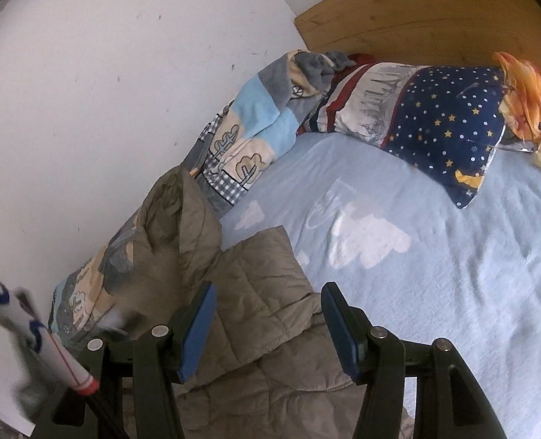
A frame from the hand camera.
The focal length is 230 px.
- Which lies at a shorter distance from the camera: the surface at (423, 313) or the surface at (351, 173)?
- the surface at (423, 313)
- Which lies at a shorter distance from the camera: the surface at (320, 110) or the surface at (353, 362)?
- the surface at (353, 362)
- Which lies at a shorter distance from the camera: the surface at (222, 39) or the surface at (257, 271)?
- the surface at (257, 271)
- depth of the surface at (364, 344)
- 69 millimetres
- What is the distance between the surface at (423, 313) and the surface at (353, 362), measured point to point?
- 217 millimetres
